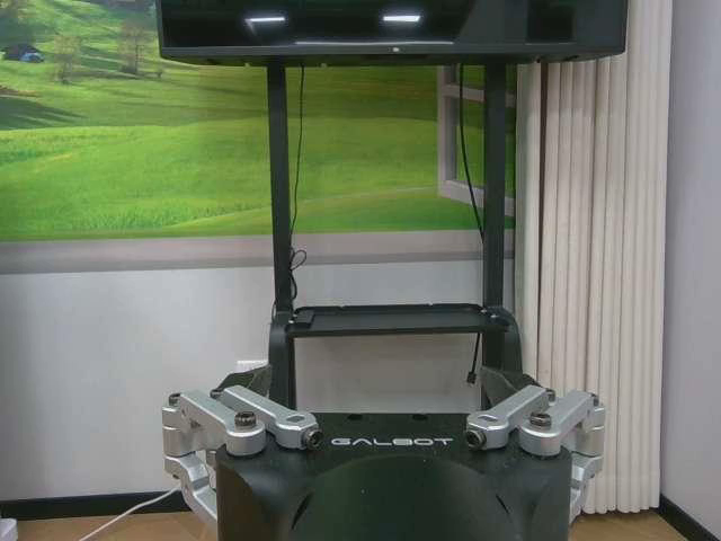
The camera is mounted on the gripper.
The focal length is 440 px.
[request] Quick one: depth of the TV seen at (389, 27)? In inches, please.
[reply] around 34.9 in
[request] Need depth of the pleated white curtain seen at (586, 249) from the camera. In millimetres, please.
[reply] around 1073 mm
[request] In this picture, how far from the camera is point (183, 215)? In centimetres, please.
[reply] around 114.7 cm
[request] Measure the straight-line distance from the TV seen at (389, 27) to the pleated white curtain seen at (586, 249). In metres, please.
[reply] around 0.690 m
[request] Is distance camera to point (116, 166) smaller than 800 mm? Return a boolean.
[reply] false
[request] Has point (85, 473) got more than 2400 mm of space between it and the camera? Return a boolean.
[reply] false
